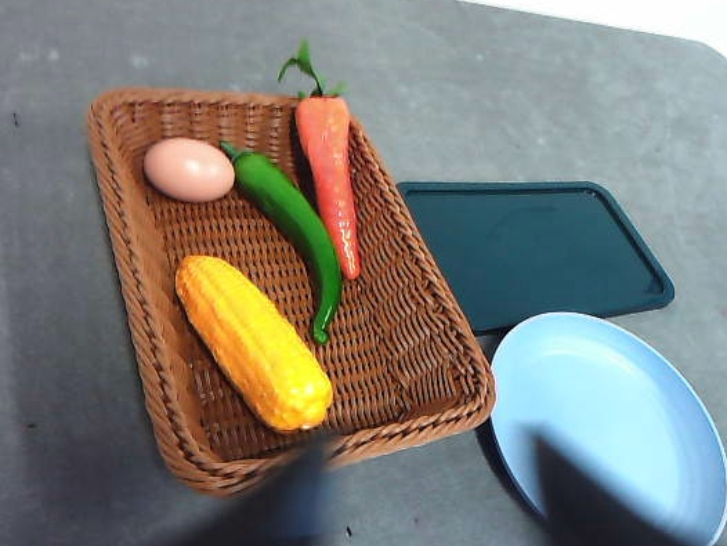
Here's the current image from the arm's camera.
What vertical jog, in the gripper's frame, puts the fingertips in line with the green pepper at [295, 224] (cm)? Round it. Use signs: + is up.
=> -4
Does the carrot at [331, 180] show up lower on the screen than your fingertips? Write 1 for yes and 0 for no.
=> 0
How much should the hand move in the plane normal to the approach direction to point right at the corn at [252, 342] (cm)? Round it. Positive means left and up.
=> (10, -8)
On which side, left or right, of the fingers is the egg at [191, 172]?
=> left
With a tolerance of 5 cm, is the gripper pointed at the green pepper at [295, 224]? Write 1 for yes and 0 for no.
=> 0
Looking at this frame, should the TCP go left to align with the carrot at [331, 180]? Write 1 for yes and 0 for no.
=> 1
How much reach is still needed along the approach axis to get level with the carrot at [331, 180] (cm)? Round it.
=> 36
